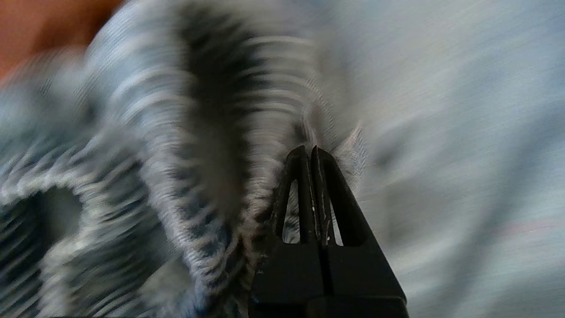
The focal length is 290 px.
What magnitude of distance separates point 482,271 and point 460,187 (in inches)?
1.95

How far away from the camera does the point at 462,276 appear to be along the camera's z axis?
0.487 feet

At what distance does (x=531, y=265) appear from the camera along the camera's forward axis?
0.455ft

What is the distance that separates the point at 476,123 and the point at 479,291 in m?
0.091

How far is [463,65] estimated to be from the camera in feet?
0.392

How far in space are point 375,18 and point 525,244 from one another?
13.0 centimetres

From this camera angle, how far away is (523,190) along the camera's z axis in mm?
128

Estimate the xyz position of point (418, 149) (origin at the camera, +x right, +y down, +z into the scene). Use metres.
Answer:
(0.063, -0.005, 0.134)

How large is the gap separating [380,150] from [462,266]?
7.7 cm

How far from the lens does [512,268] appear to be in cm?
14.2

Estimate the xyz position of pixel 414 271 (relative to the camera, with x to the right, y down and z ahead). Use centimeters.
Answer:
(7.0, 6.0, 15.1)

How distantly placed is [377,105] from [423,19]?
0.131ft

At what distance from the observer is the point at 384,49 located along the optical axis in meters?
0.130

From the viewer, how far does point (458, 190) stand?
13.6cm

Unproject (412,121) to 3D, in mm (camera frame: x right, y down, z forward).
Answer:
(60, -18, 133)

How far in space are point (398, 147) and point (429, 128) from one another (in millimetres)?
16

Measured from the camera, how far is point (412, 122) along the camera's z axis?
133 mm

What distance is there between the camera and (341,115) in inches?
5.44
